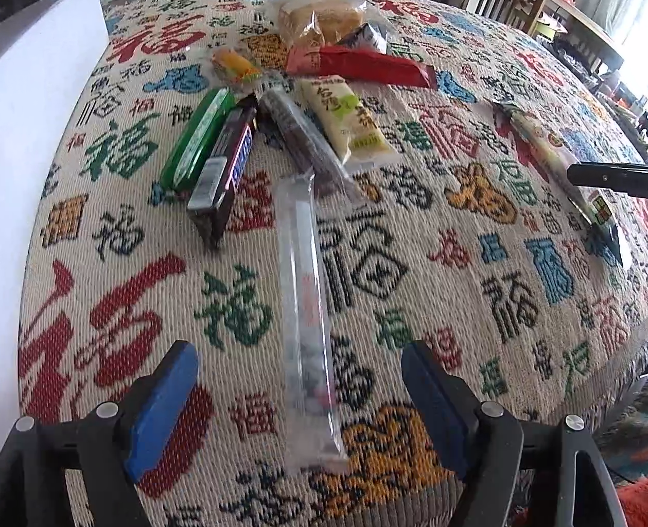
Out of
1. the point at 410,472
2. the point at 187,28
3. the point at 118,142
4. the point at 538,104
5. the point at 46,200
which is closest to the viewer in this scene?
the point at 410,472

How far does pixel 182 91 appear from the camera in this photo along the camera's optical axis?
0.701ft

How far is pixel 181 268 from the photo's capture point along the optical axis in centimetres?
15.0

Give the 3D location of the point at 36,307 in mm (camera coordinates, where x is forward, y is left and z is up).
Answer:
(123, 161, -26)

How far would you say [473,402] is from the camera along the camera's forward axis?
0.245 feet

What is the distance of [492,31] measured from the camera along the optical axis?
0.457 m

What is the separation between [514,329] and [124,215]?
0.239 metres

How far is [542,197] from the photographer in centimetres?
21.9

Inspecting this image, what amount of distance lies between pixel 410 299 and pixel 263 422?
0.308 ft

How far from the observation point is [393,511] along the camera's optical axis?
0.364 feet

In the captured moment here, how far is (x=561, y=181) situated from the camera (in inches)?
9.28

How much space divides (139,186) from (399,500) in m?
0.223

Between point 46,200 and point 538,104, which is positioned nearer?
point 46,200

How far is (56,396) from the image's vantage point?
4.18 inches

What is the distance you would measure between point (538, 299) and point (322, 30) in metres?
0.286

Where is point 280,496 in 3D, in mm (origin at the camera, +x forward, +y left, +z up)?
(109, 17, -101)

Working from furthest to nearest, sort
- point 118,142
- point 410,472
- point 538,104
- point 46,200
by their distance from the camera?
point 538,104, point 118,142, point 46,200, point 410,472

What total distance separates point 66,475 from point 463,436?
0.172 metres

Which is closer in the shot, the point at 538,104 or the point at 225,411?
the point at 225,411

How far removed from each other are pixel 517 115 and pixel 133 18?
526mm

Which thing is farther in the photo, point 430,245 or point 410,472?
point 430,245

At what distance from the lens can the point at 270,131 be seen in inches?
7.95

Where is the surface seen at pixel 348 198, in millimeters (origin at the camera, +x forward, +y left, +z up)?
(184, -15, 38)
